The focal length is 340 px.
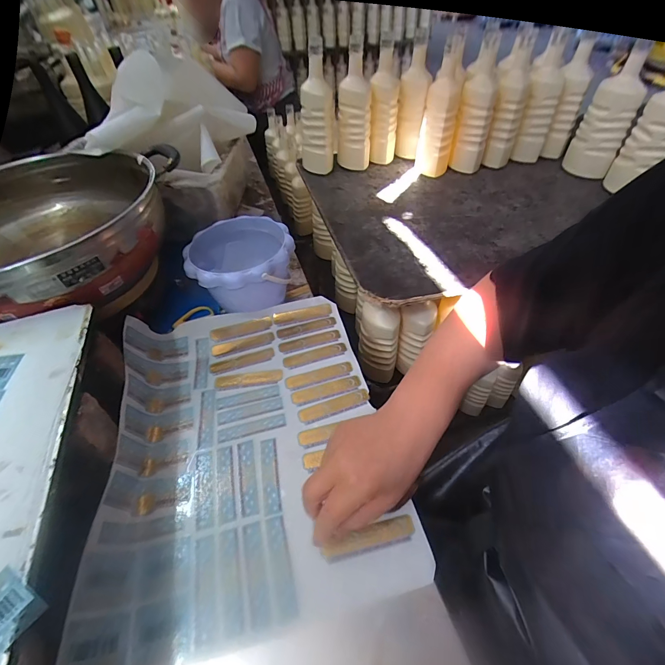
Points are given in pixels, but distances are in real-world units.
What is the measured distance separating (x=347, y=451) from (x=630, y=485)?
19.4cm

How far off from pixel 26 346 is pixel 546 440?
49.0 centimetres

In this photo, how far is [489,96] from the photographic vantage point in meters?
0.776

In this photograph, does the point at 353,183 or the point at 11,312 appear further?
the point at 353,183

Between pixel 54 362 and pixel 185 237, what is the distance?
425mm

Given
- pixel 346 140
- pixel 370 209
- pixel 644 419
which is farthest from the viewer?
pixel 346 140

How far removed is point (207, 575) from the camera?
32.6cm

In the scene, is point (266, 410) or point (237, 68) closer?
point (266, 410)

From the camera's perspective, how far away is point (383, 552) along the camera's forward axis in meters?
0.331

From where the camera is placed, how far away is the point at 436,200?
764 millimetres

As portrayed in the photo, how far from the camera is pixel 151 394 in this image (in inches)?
18.11

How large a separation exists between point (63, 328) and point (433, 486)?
1.522 feet

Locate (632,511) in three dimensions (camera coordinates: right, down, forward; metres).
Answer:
(0.157, 0.094, 0.180)

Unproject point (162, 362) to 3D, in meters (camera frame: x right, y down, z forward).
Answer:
(-0.248, 0.043, 0.501)

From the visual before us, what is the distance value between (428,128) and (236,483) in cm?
79.8

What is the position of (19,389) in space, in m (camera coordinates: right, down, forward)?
(-0.299, 0.055, 0.329)

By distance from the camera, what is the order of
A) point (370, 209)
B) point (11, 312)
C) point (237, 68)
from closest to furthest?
point (11, 312) → point (370, 209) → point (237, 68)

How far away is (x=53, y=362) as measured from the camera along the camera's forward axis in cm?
34.5

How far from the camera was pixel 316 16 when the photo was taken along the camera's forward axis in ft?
5.205

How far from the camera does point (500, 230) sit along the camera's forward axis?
2.201 ft

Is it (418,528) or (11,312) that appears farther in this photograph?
(11,312)

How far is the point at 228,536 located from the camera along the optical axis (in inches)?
13.69

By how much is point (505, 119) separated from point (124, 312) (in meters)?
0.902
